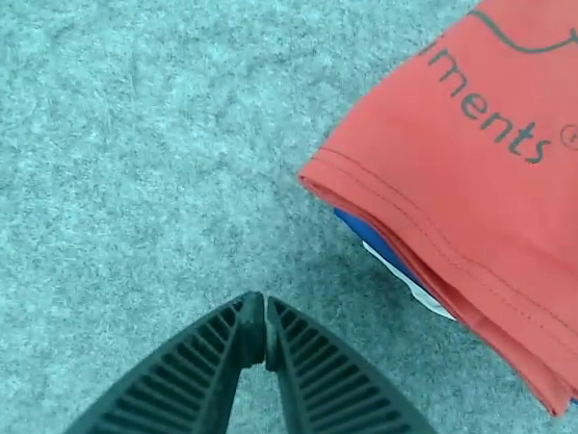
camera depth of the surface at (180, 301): 0.20 metres
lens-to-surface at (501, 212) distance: 0.19 metres
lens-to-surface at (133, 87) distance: 0.22 metres
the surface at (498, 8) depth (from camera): 0.22 metres
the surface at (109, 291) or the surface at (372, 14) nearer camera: The surface at (109, 291)
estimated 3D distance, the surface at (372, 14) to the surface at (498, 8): 0.07 metres
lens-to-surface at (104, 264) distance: 0.20 metres
